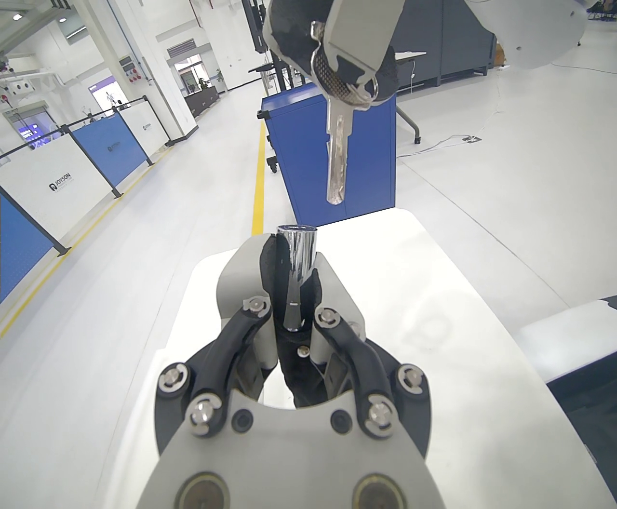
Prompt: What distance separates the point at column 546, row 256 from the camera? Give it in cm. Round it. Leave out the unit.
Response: 100

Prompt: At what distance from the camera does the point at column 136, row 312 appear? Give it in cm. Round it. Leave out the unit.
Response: 148

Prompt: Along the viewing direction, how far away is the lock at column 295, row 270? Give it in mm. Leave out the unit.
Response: 99

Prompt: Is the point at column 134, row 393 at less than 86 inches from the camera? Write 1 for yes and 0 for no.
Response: 1

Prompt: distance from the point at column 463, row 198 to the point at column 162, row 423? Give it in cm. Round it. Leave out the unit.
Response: 184

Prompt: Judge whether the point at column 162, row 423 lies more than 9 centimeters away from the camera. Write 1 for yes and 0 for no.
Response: 0

